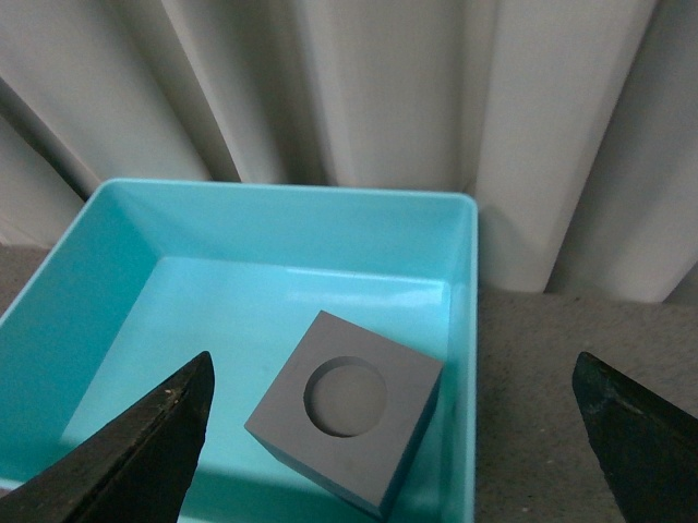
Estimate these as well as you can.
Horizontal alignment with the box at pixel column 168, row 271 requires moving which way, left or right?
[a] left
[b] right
a

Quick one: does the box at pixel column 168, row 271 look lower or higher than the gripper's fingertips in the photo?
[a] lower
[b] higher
b

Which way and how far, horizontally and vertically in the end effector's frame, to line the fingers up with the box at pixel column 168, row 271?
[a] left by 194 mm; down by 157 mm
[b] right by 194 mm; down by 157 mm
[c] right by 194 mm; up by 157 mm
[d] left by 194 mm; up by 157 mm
a

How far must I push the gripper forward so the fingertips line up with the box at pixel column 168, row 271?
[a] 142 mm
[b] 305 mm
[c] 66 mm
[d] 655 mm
b

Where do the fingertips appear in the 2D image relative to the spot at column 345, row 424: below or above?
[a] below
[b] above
b

